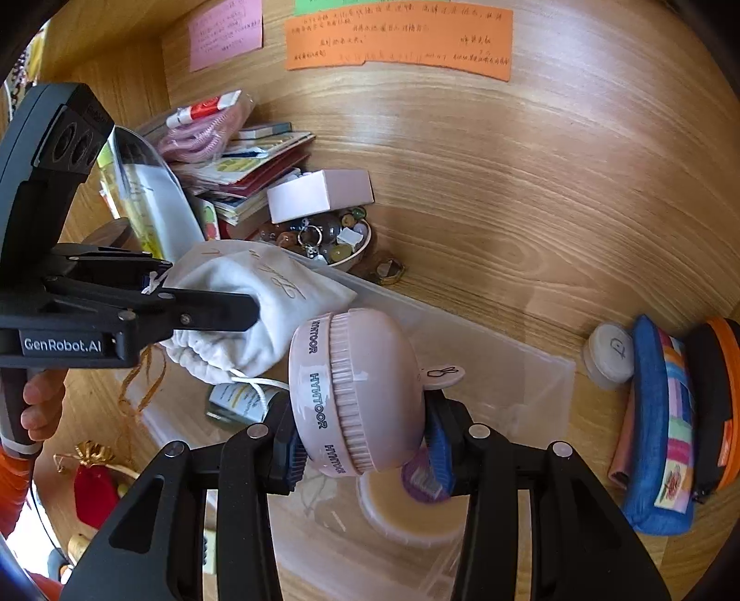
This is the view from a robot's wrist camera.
1. Width across the round pink HYNTOOR case, please. Roughly is fine.
Around 40 mm, I'd say.
2. So how far away from us is the round pink HYNTOOR case in this picture? Roughly is fine.
I'd estimate 77 mm.
3. Camera distance of the round cream tin? Roughly is fine.
Somewhere near 102 mm.
